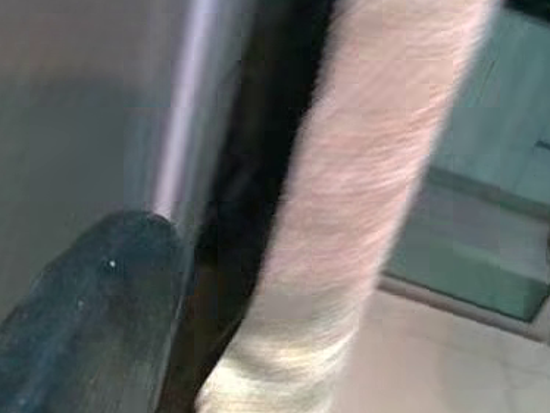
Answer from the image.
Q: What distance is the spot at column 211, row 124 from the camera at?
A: 10.8cm
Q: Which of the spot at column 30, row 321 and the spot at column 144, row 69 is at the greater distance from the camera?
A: the spot at column 144, row 69
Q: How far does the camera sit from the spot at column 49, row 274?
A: 6.2cm
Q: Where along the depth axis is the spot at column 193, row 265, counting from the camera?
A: 11.9cm
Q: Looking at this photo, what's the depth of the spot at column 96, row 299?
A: 7.2cm
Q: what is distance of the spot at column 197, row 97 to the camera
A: 10.3cm
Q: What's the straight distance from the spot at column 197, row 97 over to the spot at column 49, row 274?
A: 4.9cm
